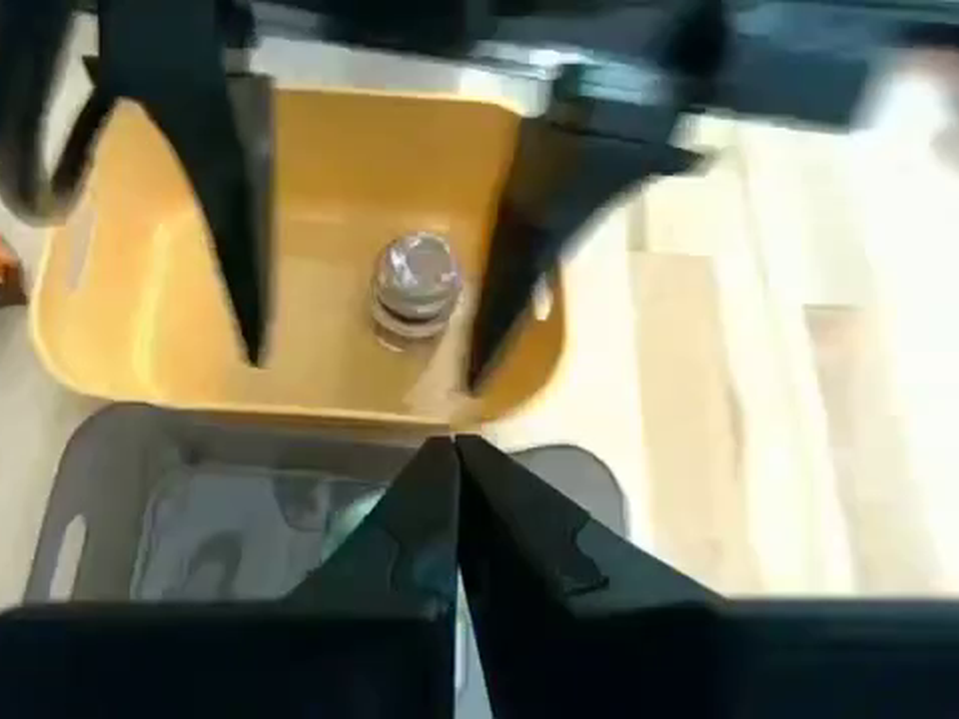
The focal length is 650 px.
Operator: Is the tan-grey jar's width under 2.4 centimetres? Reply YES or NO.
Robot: NO
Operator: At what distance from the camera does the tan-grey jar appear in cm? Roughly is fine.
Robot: The depth is 28 centimetres.
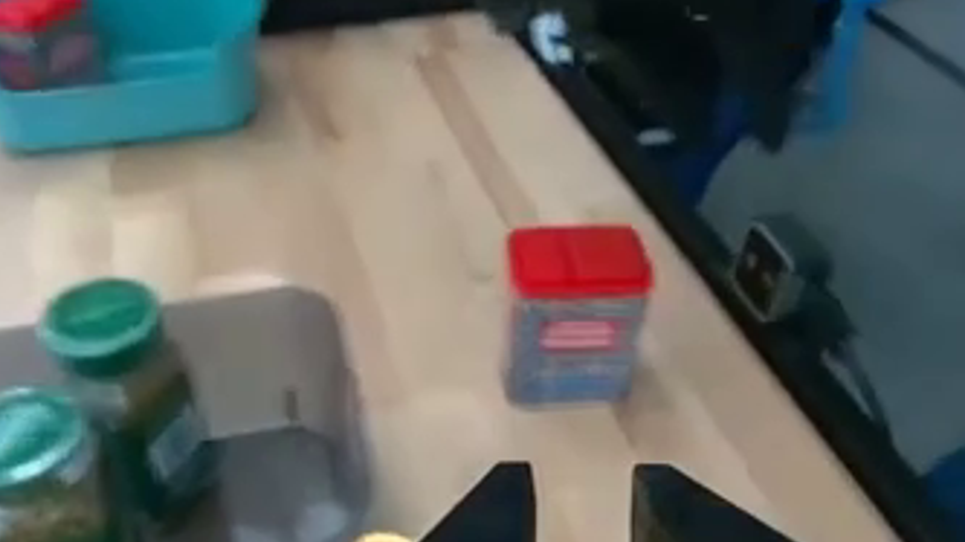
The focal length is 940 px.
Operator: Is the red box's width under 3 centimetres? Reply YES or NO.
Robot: NO
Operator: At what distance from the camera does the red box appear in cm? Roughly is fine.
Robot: The depth is 44 centimetres.
